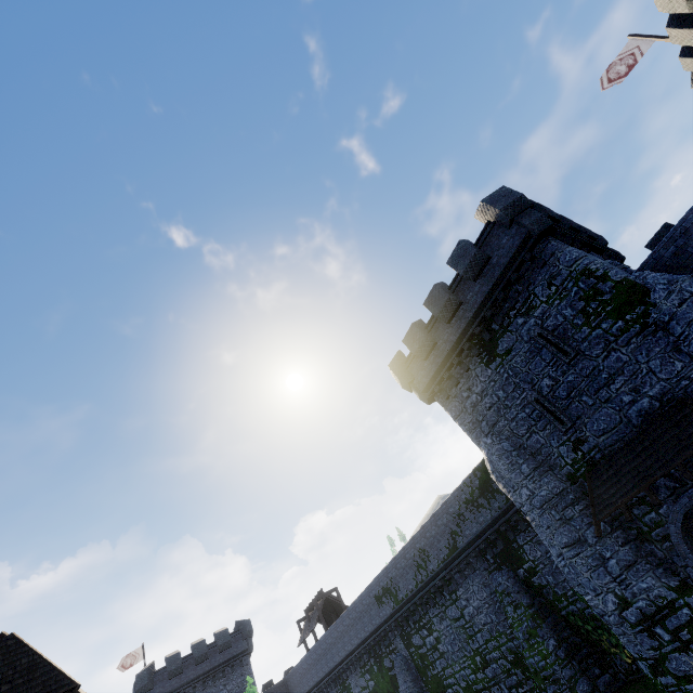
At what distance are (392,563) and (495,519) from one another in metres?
10.6

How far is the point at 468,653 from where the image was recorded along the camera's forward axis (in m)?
21.6

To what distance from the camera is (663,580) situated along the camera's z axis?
1162 cm

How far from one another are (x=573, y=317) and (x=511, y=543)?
13254mm

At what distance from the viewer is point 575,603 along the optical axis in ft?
55.4

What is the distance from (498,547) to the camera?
65.6 feet

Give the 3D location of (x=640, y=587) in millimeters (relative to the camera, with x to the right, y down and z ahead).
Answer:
(10016, 8208, 11805)

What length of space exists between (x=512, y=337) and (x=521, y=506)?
7.53 meters

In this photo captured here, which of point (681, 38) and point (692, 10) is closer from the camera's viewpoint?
point (692, 10)

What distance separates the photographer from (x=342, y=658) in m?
31.3

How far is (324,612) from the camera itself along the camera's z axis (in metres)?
39.3

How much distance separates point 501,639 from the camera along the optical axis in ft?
65.2

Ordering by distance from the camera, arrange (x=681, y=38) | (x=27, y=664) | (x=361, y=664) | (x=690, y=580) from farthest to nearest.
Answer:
(x=361, y=664), (x=681, y=38), (x=27, y=664), (x=690, y=580)

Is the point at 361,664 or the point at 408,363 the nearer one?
the point at 408,363

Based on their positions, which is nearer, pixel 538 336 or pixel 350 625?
pixel 538 336

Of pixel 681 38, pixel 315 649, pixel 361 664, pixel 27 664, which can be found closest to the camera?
pixel 27 664

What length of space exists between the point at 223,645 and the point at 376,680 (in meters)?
20.0

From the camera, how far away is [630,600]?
1180 centimetres

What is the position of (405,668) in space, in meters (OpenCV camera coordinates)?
(4.32, 23.61, 25.39)

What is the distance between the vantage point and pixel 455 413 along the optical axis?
1861 cm

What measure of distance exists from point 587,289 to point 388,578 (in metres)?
24.7

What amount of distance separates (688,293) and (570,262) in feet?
12.7

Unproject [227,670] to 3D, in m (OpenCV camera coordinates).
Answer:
(-12.98, 35.51, 37.94)
